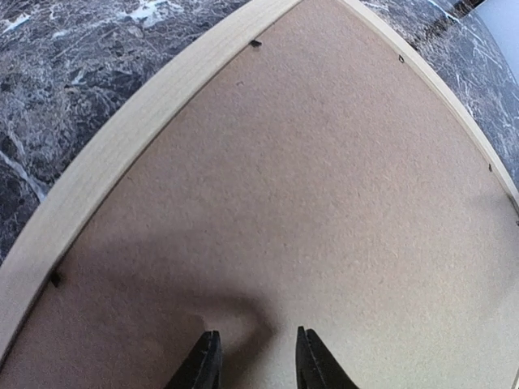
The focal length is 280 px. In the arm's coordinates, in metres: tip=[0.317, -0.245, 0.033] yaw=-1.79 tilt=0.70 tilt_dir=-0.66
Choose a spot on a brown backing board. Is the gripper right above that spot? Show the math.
Brown backing board: pixel (324, 203)
Going straight down, the gripper lands at: (250, 335)
Error right in the picture ≈ 0.037 m
Error up in the picture ≈ 0.055 m
Picture right, in the arm's axes = (cos(yaw), sin(yaw)) = (cos(-1.79), sin(-1.79)) = (-0.217, -0.976)
Picture up, in the arm's axes = (-sin(yaw), cos(yaw)) = (0.976, -0.217)
Move = error right * picture right + error up * picture up = 0.037 * (-0.217, -0.976) + 0.055 * (0.976, -0.217) = (0.046, -0.048) m
Goal = tip + move = (0.317, -0.245) + (0.046, -0.048) = (0.363, -0.293) m
Length of the move = sqrt(0.046^2 + (-0.048)^2) = 0.066 m
Lined up (within 0.02 m)? 0.066 >= 0.02, so no
